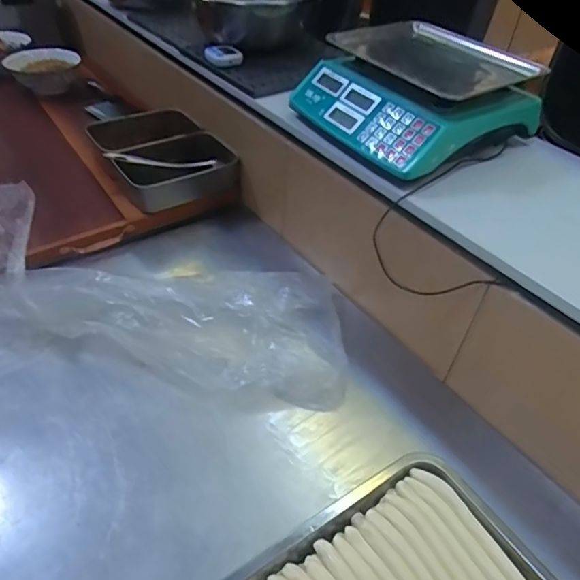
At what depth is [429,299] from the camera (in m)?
0.625

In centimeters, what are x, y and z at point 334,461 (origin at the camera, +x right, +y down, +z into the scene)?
(5.5, 21.2, 57.7)

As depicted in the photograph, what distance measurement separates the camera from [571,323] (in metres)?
0.556

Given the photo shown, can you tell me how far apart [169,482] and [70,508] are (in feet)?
0.358

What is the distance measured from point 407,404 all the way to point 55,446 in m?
0.473

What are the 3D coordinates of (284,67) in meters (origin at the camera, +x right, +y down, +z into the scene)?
(-0.011, -0.481, 1.007)

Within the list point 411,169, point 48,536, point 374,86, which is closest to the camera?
point 48,536

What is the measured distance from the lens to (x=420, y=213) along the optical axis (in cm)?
61.3

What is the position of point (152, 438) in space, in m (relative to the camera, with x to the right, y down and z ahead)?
(-0.176, 0.190, 0.600)

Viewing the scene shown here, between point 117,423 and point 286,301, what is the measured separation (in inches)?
11.75

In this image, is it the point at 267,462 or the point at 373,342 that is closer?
the point at 267,462

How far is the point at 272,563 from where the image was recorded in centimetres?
45.4

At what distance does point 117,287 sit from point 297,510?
1.290 ft

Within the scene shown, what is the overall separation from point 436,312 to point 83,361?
0.497m

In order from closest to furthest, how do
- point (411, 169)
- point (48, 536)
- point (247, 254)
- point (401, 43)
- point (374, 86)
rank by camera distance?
point (48, 536), point (411, 169), point (374, 86), point (401, 43), point (247, 254)

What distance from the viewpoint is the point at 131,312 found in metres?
0.683

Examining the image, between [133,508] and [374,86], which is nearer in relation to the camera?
[133,508]

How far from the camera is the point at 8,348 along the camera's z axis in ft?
2.173

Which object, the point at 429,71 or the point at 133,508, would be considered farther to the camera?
the point at 429,71

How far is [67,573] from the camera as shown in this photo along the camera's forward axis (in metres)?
0.471

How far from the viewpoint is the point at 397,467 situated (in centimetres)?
52.7

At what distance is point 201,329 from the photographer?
661 mm

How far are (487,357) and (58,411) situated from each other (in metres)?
0.568
